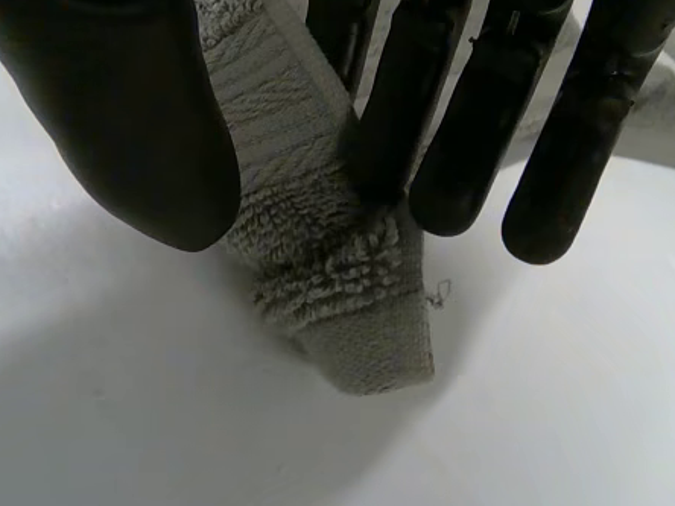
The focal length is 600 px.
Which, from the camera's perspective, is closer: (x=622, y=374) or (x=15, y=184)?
(x=15, y=184)

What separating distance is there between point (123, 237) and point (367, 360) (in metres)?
0.062

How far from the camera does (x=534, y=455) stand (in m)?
0.160

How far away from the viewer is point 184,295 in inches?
5.32

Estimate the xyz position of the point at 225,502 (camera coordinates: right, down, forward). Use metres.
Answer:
(-0.021, 0.046, 0.112)

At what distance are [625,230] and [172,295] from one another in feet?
0.722

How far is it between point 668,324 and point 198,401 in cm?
20.2

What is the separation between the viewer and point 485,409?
0.530 feet

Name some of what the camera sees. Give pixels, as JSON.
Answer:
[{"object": "towel", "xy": [330, 269]}]

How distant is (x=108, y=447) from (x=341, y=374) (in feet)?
0.171

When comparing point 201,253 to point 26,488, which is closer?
point 26,488

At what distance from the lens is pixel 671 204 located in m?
0.320

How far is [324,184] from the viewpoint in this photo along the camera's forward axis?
129 mm

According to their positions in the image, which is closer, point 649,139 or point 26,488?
point 26,488

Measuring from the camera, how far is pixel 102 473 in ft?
0.345

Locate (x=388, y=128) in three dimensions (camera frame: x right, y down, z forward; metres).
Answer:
(0.011, -0.026, 0.127)

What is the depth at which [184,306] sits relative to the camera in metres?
0.134

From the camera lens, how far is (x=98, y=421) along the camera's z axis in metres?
0.110
